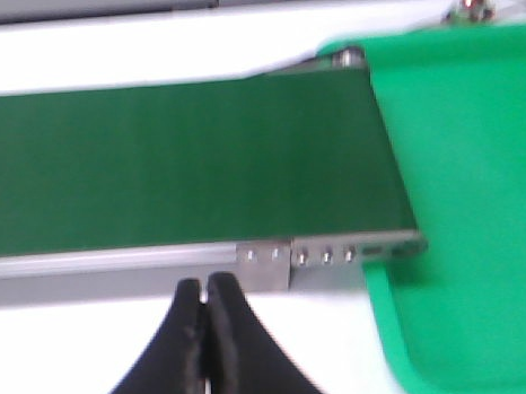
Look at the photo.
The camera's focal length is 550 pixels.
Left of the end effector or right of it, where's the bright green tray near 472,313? Right
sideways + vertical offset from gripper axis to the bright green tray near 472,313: Right by 6.8 in, down by 5.8 in
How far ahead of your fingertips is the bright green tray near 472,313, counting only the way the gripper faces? About 8.4 in
